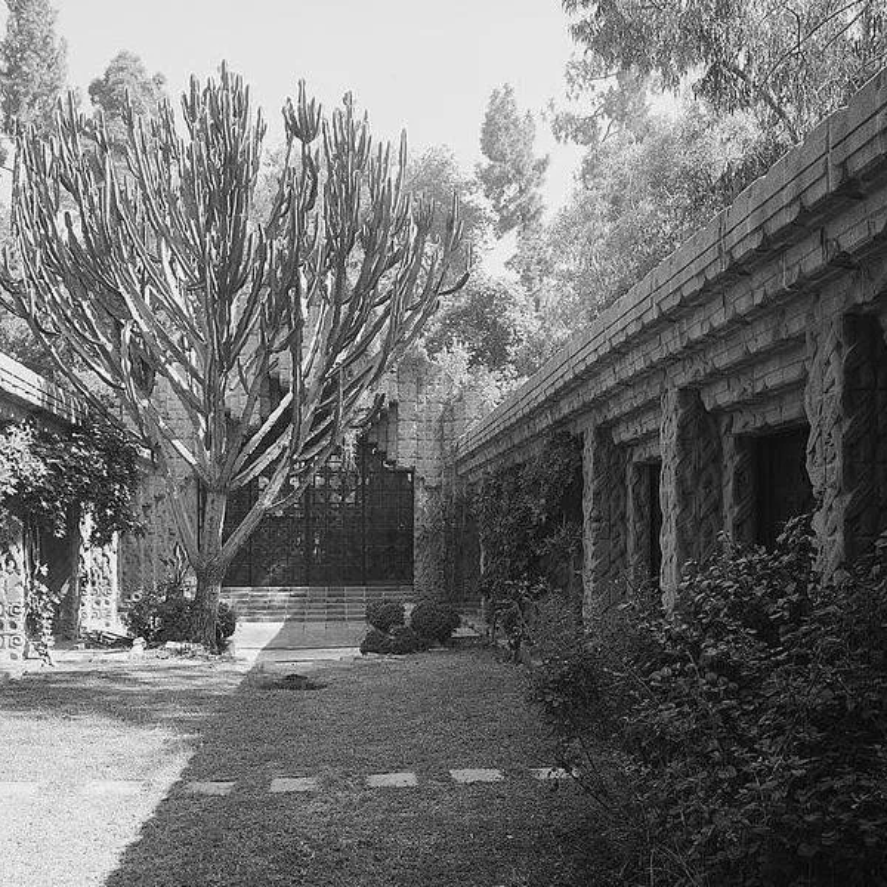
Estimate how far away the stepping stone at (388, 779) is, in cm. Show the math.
Endpoints: (366, 781), (417, 779)
Physical size: about 30.8 cm
Size in the image = sqrt((417 - 366)^2 + (781 - 779)^2) = 51 px
Focal length: about 1130 px
Depth = focal length * physical size / size in the image = 1130 * 30.8 / 51 = 682.4 cm
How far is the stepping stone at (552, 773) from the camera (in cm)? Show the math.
Endpoints: (531, 775), (567, 772)
Physical size: about 22.6 cm
Size in the image = sqrt((567 - 531)^2 + (775 - 772)^2) = 36 px
Depth = focal length * physical size / size in the image = 1130 * 22.6 / 36 = 709.4 cm
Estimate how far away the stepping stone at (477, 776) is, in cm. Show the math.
Endpoints: (450, 777), (504, 775)
Physical size: about 32.7 cm
Size in the image = sqrt((504 - 450)^2 + (777 - 775)^2) = 54 px
Depth = focal length * physical size / size in the image = 1130 * 32.7 / 54 = 684.3 cm
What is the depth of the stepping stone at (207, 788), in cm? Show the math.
Endpoints: (185, 788), (234, 788)
Physical size: about 28.8 cm
Size in the image = 234 - 185 = 49 px
Depth = focal length * physical size / size in the image = 1130 * 28.8 / 49 = 664.2 cm
